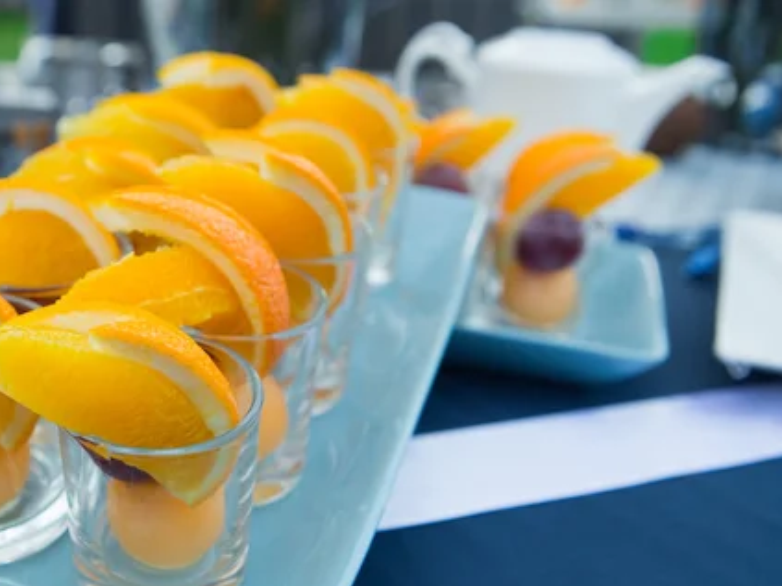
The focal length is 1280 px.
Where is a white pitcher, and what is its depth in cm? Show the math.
Pixel: (555, 82)
Edges: (400, 63), (721, 78)
Span in the image = √((721 − 400)² + (78 − 63)²) = 321 px
Actual span ≈ 19.6 cm
Distance from the camera = focal length × actual span / span in the image = 1280 × 19.6 / 321 = 78.2 cm
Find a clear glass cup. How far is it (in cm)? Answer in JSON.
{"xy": [163, 527], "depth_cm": 39.1}
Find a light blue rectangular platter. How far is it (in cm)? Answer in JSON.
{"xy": [285, 533], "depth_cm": 44.5}
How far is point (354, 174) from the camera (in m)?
0.537
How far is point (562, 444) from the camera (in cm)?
54.3
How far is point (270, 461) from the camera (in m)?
0.464
